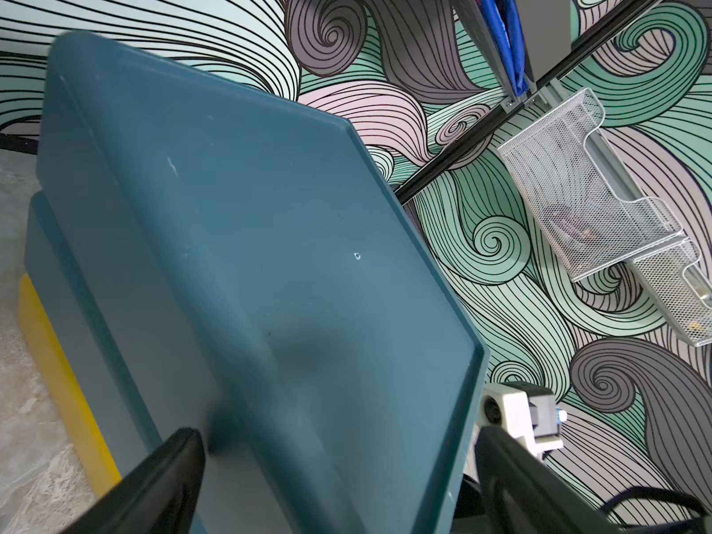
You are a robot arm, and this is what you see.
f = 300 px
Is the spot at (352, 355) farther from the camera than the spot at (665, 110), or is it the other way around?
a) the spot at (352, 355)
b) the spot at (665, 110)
b) the spot at (665, 110)

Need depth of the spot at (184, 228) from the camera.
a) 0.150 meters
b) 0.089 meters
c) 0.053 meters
b) 0.089 meters

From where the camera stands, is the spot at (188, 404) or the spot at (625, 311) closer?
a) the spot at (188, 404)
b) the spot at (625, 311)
a) the spot at (188, 404)

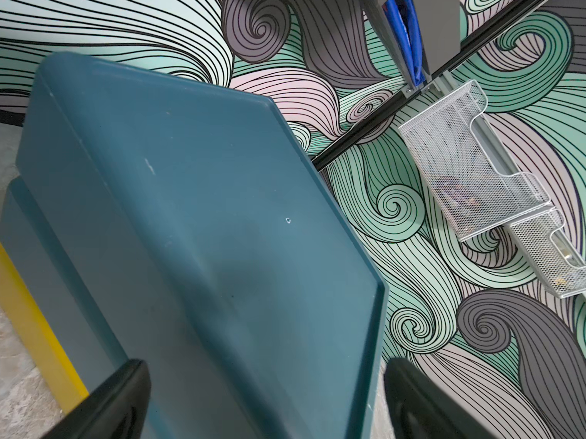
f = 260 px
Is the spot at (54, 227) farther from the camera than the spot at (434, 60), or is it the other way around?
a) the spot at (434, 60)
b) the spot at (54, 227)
a) the spot at (434, 60)

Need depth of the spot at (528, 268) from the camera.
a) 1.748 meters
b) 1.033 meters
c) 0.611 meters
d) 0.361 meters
c) 0.611 meters

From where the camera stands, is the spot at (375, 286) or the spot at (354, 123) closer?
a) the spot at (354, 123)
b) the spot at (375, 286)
b) the spot at (375, 286)

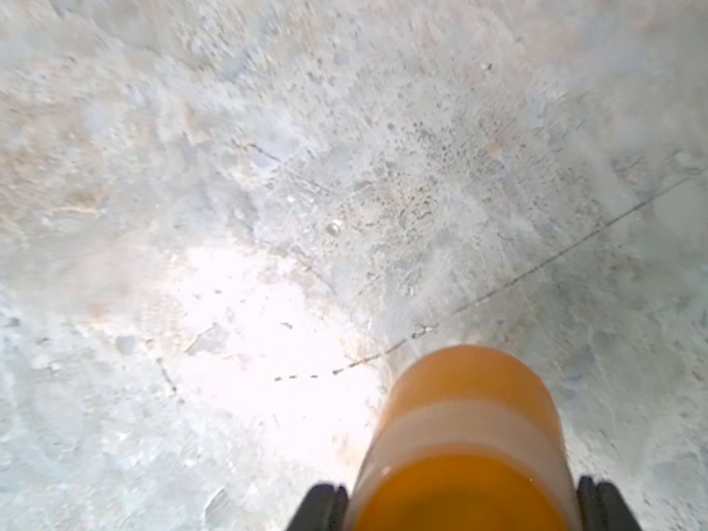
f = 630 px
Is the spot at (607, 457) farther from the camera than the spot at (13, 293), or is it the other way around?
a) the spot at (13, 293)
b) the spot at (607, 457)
a) the spot at (13, 293)

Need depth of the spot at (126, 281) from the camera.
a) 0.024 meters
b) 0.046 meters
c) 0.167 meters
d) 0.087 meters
c) 0.167 meters

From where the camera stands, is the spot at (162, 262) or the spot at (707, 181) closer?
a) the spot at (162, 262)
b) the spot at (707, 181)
b) the spot at (707, 181)

